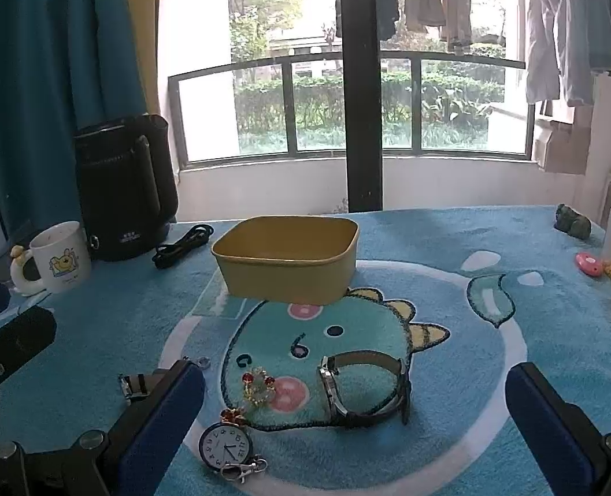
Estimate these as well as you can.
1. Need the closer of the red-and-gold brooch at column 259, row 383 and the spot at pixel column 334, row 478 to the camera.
Closer: the spot at pixel column 334, row 478
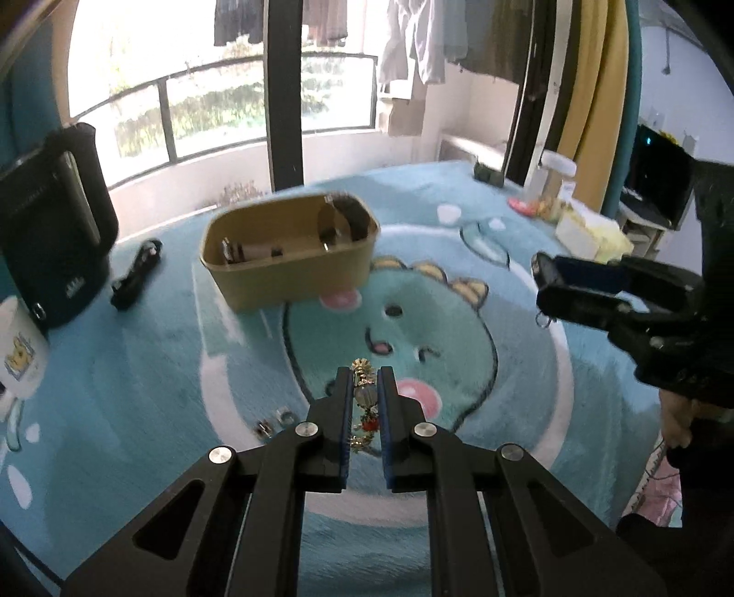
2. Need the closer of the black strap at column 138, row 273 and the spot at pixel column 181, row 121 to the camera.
Closer: the black strap at column 138, row 273
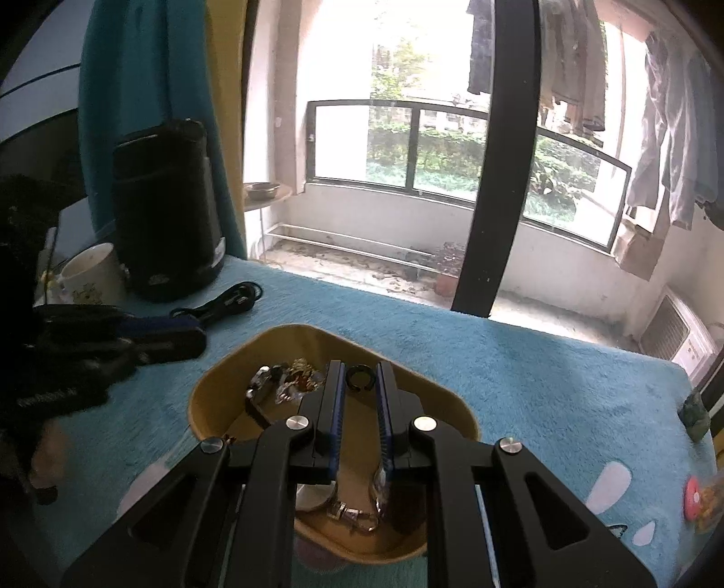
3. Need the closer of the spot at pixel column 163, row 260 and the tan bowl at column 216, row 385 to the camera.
Closer: the tan bowl at column 216, row 385
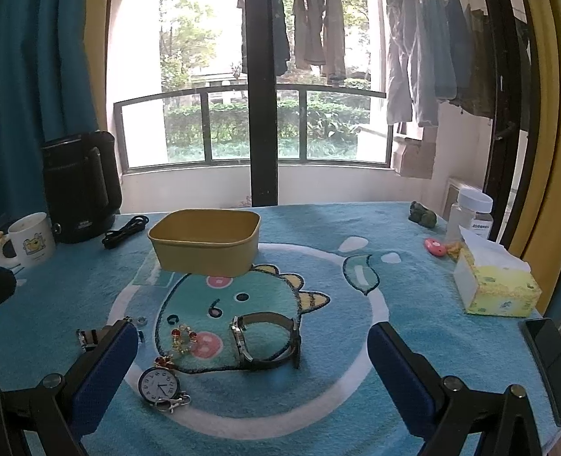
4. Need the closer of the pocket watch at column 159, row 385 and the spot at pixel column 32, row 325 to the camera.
Closer: the pocket watch at column 159, row 385
